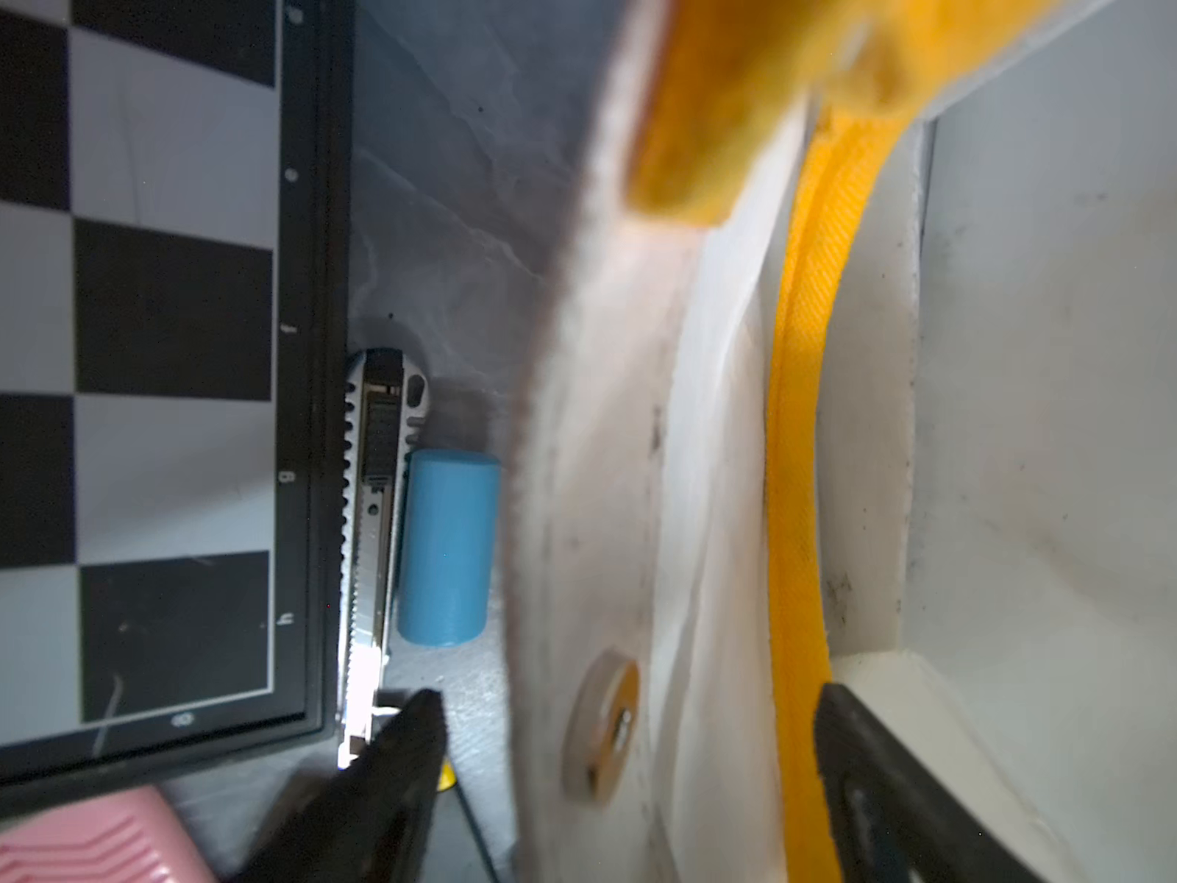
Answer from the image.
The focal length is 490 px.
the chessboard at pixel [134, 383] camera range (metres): 0.112
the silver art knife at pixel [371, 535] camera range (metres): 0.159
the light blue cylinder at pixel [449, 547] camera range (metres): 0.160
